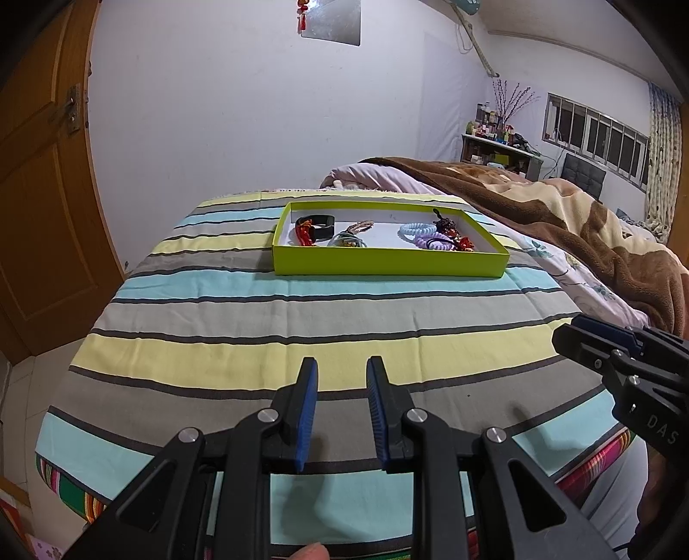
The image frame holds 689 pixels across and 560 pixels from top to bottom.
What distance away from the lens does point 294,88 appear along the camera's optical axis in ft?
3.434

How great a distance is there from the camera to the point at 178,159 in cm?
94.2

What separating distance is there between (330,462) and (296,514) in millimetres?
37

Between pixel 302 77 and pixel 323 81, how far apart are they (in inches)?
5.35

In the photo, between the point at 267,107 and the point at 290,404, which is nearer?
the point at 290,404

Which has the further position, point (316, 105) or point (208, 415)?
point (316, 105)

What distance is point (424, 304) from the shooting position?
0.801 ft

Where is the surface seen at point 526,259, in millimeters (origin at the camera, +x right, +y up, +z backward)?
(283, 56, -329)

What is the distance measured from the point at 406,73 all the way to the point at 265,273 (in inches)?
75.23

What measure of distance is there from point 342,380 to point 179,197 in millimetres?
1286

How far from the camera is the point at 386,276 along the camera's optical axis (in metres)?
0.279

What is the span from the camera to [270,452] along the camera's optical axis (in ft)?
0.216

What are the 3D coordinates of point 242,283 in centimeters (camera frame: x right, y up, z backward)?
(-10.1, 1.3, -26.0)

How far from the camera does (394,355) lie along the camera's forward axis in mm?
196

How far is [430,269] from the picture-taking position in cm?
27.7

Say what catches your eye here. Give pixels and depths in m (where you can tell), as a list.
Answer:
- green tray (387, 262): 0.269 m
- table (301, 310): 0.232 m
- black band (321, 224)

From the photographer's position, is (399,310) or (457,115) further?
(457,115)

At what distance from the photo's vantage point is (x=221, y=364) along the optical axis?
0.179m
